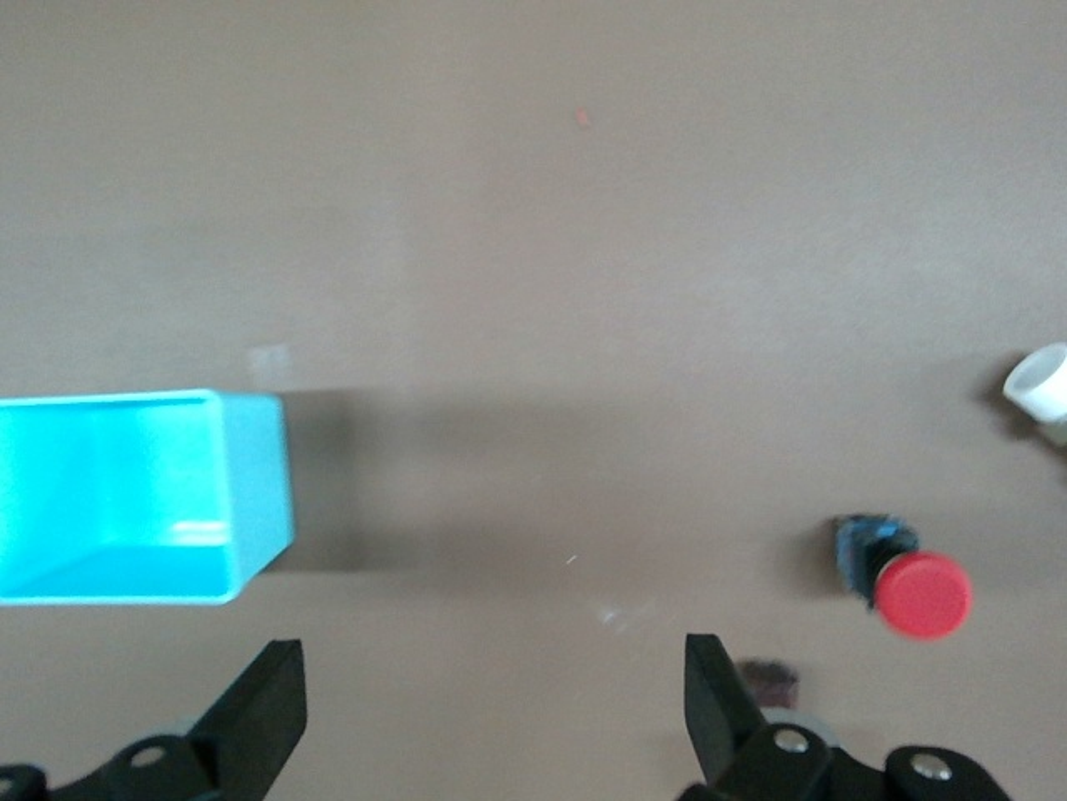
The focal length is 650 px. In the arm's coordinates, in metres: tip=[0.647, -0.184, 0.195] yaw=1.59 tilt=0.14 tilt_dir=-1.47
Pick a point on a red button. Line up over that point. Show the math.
Red button: pixel (924, 596)
Where the gripper would land: (571, 478)
Gap right in the picture ≈ 0.163 m
Gap up in the picture ≈ -0.038 m
Picture right, in the arm's axes = (cos(yaw), sin(yaw)) = (cos(1.59), sin(1.59)) = (-0.019, 1.000)
Picture up, in the arm's axes = (-sin(yaw), cos(yaw)) = (-1.000, -0.019)
Move = gap right · picture right + gap up · picture up = 0.163 · (-0.019, 1.000) + (-0.038) · (-1.000, -0.019) = (0.035, 0.164) m
New position = tip + move = (0.647, -0.184) + (0.035, 0.164) = (0.682, -0.020) m
Distance to move = √(0.035² + 0.164²) = 0.168 m
Lined up already (within 0.02 m)? 0.168 ≥ 0.02, so no
